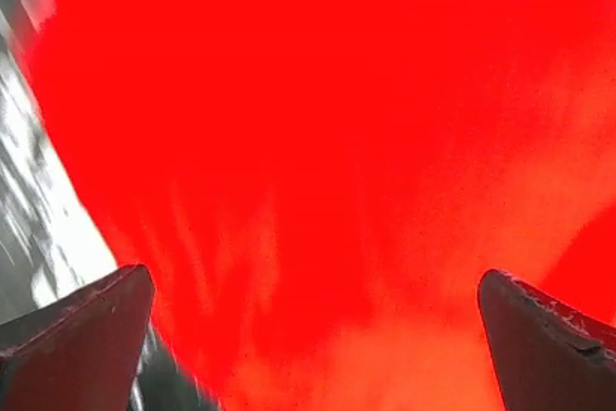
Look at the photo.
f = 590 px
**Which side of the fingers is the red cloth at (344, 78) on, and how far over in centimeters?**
right by 1.1 cm

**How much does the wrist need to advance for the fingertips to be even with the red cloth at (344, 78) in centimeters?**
about 13.0 cm

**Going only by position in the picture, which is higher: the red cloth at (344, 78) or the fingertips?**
the red cloth at (344, 78)

